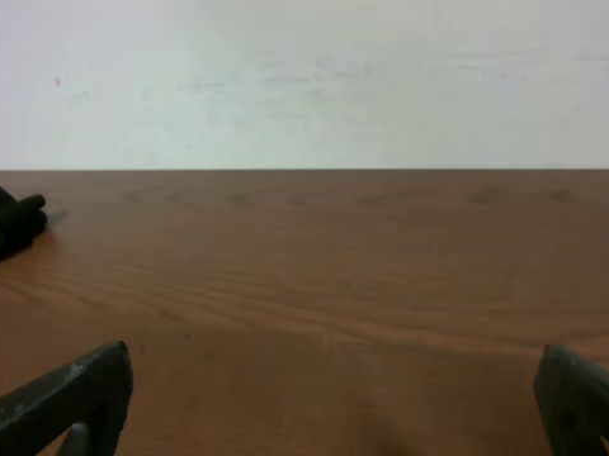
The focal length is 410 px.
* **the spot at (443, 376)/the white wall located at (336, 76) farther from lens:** the white wall located at (336, 76)
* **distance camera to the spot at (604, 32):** 0.44 meters
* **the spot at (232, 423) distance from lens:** 0.28 meters
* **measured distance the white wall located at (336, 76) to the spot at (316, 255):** 0.27 meters
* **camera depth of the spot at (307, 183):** 0.61 meters
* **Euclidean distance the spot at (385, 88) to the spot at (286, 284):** 0.31 meters
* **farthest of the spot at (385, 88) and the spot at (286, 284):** the spot at (385, 88)
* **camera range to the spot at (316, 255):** 0.44 meters
